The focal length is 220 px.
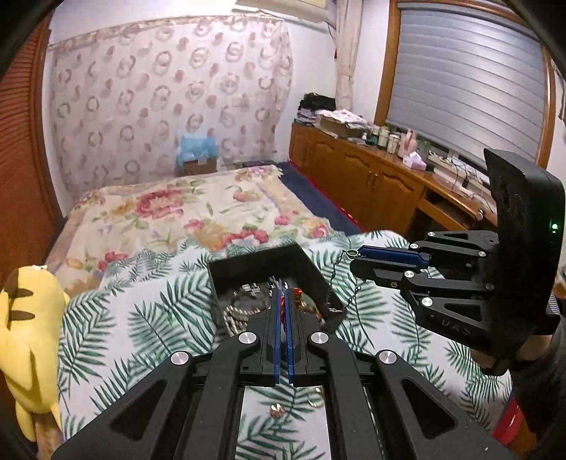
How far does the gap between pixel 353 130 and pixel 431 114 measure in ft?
2.290

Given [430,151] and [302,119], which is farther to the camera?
[302,119]

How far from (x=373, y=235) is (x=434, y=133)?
1528 millimetres

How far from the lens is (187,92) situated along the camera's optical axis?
4.637 ft

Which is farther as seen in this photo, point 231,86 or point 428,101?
point 231,86

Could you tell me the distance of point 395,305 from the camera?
0.302 meters

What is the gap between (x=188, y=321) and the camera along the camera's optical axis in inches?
9.68

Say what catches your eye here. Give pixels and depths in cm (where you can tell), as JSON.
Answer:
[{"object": "yellow plush toy", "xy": [25, 336]}, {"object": "red cord bracelet", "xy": [282, 309]}, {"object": "floral bedspread", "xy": [184, 209], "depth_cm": 95.6}, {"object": "palm-leaf cloth", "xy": [142, 318], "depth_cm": 23.3}, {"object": "thin chain", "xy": [345, 280]}]

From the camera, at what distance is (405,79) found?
4.103 ft

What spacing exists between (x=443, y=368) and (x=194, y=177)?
4.563 feet

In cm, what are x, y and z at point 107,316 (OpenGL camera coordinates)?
(-24.6, -10.6, -21.7)

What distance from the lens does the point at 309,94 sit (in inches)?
70.82

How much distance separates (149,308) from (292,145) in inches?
87.84

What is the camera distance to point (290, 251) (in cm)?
30.2

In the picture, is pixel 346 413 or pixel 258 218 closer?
pixel 346 413

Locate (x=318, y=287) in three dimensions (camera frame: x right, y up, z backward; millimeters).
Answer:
(45, -59, -270)

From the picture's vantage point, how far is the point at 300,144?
2.031 m

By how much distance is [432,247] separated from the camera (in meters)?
0.146
